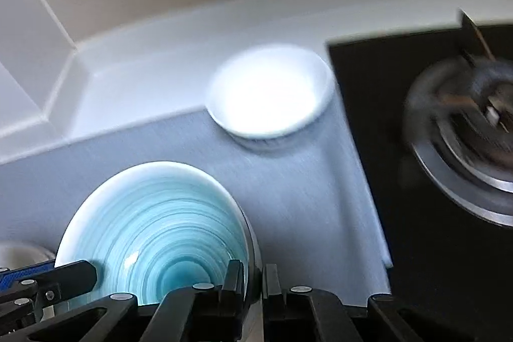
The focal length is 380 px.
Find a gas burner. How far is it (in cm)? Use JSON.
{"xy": [484, 123], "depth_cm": 27.7}
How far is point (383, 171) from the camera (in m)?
0.322
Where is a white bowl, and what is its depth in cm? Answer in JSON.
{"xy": [269, 91], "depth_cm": 37.2}
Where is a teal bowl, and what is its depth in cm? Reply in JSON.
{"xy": [160, 227], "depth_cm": 18.8}
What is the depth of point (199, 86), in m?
0.457
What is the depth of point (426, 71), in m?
0.371
